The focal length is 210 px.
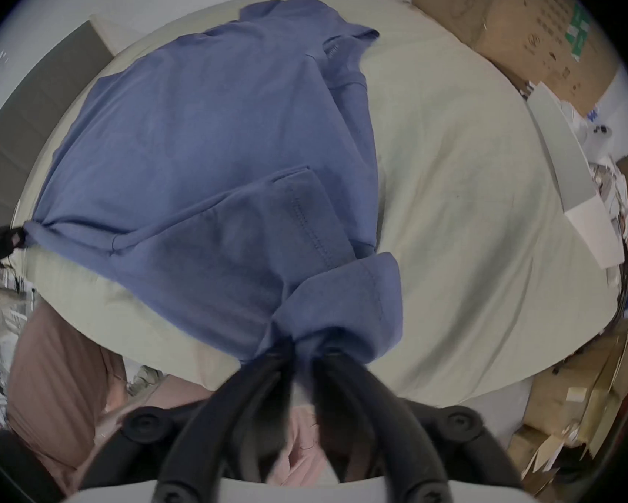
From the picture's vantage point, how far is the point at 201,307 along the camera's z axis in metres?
0.114

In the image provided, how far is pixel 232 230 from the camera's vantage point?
123 mm

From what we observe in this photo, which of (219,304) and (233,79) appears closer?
(219,304)

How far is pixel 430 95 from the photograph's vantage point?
15.9cm

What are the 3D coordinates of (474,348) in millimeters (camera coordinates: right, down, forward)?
(108, 63, 103)

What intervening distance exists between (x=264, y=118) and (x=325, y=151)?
0.198 feet

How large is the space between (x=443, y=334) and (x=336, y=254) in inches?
3.31

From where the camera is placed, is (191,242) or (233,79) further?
(233,79)

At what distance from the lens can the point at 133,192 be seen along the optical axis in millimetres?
132

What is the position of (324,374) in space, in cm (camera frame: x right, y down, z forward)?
(0.5, 5.0, 7.6)

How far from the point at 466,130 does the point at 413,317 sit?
0.599 ft

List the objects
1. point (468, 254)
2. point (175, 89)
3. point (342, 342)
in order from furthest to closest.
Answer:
1. point (175, 89)
2. point (468, 254)
3. point (342, 342)

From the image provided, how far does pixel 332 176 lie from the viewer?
0.418ft

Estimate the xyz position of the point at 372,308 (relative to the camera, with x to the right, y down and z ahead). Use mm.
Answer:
(30, 29, 101)

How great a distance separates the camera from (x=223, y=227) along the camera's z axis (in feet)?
0.406

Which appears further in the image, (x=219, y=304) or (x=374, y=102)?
(x=374, y=102)

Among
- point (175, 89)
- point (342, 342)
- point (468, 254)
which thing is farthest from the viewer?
point (175, 89)

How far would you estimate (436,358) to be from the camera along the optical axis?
0.105m

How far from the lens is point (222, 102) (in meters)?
0.142

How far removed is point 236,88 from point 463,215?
0.704ft

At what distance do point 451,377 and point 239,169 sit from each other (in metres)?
0.201

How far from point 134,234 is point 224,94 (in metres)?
0.143

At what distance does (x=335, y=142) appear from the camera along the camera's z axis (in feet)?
0.421
